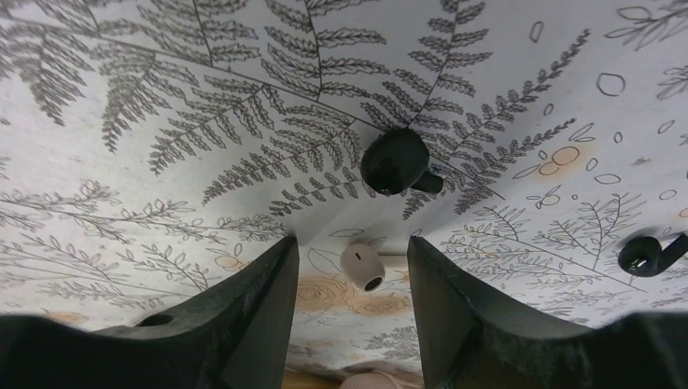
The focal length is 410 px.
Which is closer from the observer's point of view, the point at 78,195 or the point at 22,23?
the point at 22,23

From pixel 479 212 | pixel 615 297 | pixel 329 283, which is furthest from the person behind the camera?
pixel 615 297

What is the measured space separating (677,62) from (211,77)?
111mm

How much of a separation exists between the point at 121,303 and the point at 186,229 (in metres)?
0.08

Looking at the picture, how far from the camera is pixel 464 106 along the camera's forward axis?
0.335 ft

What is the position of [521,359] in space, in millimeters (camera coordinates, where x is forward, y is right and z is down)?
(47, 21, 20)

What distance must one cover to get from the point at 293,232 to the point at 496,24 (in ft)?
0.31

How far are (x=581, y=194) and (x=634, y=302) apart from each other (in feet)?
0.50

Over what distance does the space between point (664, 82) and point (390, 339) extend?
0.21 metres

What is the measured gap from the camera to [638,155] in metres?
0.12

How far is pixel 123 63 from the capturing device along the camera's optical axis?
0.283 feet

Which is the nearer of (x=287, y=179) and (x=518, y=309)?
(x=518, y=309)

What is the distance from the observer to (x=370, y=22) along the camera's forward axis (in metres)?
0.08

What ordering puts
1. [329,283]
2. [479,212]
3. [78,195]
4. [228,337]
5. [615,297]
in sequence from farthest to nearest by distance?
[615,297], [329,283], [479,212], [78,195], [228,337]

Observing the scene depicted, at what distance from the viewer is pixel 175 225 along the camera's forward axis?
0.449ft

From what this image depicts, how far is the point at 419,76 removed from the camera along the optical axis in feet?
0.31

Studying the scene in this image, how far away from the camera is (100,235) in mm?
138

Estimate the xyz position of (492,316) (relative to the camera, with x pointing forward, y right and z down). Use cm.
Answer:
(7.3, 2.7, 2.3)

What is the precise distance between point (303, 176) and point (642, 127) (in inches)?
3.90

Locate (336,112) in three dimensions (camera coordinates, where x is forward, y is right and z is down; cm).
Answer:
(10.1, -0.2, -2.0)

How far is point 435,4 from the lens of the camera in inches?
3.13

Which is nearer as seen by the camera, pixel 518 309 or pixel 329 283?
pixel 518 309

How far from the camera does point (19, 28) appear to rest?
7.9 cm
